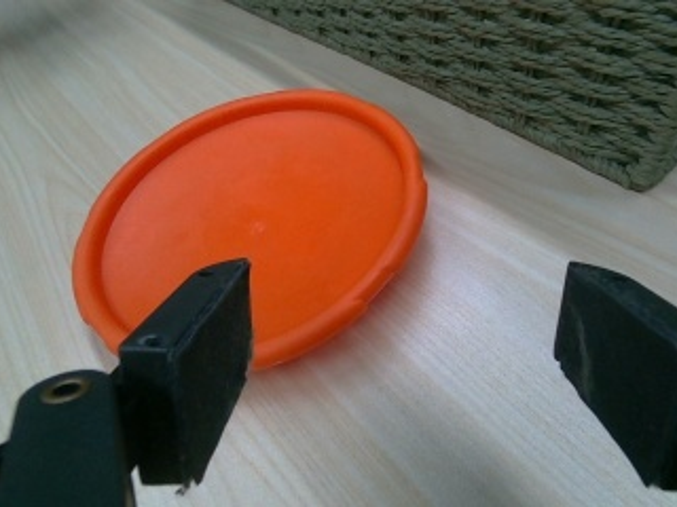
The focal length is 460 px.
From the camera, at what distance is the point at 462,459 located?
138 millimetres

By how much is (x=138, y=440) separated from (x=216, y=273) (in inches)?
1.30

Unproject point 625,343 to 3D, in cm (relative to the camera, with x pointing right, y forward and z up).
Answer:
(4.8, 7.5, -1.5)

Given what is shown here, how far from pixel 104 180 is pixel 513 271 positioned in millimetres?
220

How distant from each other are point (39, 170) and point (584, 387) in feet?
1.006

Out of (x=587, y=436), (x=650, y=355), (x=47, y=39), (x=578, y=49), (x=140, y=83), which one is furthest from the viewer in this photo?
(x=47, y=39)

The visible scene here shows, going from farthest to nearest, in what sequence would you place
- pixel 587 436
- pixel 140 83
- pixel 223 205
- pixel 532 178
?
pixel 140 83, pixel 223 205, pixel 532 178, pixel 587 436

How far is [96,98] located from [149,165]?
130 millimetres

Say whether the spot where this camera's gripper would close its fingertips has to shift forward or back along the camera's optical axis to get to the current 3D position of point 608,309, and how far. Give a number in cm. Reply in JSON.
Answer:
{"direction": "back", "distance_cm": 3.2}

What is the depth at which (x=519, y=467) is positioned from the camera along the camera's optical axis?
0.436 ft

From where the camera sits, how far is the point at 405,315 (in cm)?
17.1

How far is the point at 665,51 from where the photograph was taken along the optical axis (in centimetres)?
14.1

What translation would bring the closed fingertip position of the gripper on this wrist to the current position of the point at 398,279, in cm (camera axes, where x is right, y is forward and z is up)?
(1.0, 6.8, -0.4)

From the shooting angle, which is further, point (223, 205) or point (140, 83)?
point (140, 83)

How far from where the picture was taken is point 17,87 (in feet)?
1.154

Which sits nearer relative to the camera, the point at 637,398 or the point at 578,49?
the point at 637,398

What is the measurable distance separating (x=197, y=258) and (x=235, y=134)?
7.3cm

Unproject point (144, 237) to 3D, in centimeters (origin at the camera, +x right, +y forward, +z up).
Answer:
(-8.6, 20.8, 0.7)

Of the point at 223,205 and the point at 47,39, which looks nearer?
the point at 223,205

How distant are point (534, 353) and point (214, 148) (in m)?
0.175

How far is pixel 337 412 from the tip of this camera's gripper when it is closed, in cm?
6.5

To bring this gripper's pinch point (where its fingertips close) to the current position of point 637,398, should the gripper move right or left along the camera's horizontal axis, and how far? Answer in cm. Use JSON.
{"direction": "right", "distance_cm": 3.4}

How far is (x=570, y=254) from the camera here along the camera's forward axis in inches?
6.71

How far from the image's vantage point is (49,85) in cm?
34.3

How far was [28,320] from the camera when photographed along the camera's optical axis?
0.210 m

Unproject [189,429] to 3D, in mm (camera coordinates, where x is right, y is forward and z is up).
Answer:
(-22, 68, -26)

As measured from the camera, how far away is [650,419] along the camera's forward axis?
0.226ft
